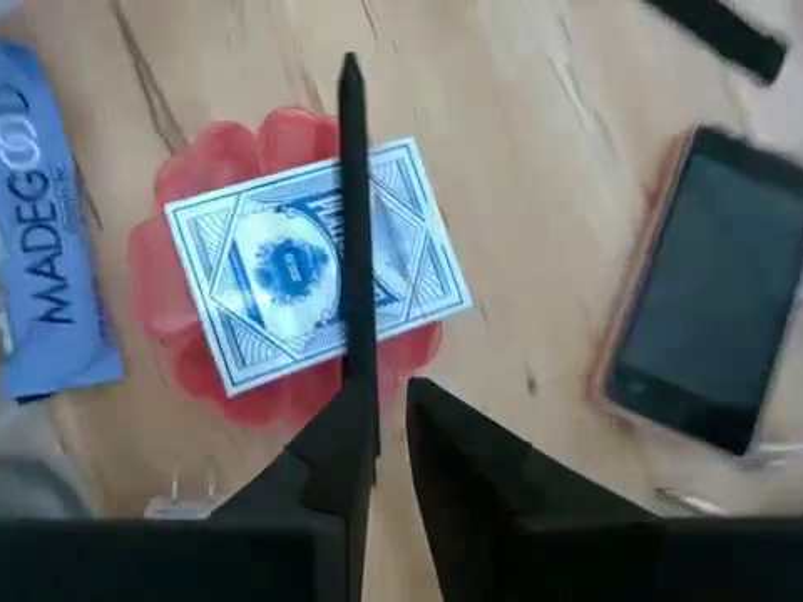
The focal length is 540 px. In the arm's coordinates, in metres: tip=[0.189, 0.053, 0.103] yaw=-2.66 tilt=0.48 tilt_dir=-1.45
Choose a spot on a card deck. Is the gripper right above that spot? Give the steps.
Card deck: pixel (300, 270)
Spot straight below the gripper: (319, 378)
Gap right in the picture ≈ -0.010 m
Gap up in the picture ≈ 0.037 m
Picture right, in the arm's axes = (cos(yaw), sin(yaw)) = (cos(-2.66), sin(-2.66)) = (-0.886, -0.463)
Picture up, in the arm's axes = (-sin(yaw), cos(yaw)) = (0.463, -0.886)
Move = gap right × picture right + gap up × picture up = -0.010 × (-0.886, -0.463) + 0.037 × (0.463, -0.886) = (0.026, -0.028) m
New position = tip + move = (0.189, 0.053) + (0.026, -0.028) = (0.215, 0.025) m
Length of the move = √(0.026² + (-0.028)²) = 0.038 m
Lined up (within 0.02 m)? 0.038 ≥ 0.02, so no
